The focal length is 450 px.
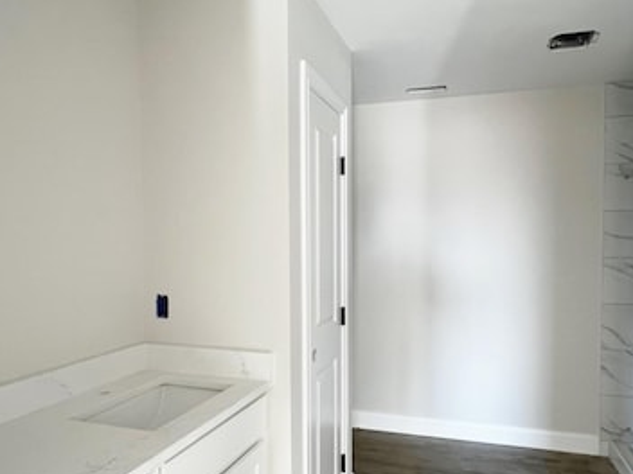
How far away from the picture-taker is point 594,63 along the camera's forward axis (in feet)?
8.53

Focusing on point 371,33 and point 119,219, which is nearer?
point 119,219

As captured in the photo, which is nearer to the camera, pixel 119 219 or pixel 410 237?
pixel 119 219

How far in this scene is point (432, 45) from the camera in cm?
242

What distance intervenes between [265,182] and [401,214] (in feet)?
5.98

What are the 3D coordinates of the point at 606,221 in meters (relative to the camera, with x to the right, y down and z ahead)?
(2.00, -0.10, 2.92)

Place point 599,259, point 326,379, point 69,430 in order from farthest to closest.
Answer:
point 599,259
point 326,379
point 69,430

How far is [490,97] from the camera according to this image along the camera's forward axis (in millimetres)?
3174

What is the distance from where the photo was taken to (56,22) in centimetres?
168

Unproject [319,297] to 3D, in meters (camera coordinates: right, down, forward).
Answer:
(0.02, 0.28, 2.04)

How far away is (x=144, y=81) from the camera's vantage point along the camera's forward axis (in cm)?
200

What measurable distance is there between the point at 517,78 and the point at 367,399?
2.57 metres

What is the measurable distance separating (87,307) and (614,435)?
10.8ft

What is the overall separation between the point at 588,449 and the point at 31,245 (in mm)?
3456

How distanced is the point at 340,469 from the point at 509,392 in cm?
148

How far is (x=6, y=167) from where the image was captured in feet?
4.91

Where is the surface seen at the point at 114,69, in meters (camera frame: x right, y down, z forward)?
(-0.81, -0.67, 1.90)

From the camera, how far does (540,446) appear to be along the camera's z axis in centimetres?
301

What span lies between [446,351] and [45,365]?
8.46 feet

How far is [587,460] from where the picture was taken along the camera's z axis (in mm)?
2825

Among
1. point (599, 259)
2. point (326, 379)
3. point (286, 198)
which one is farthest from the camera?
point (599, 259)

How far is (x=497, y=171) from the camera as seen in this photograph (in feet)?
10.3

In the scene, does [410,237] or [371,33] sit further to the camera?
[410,237]
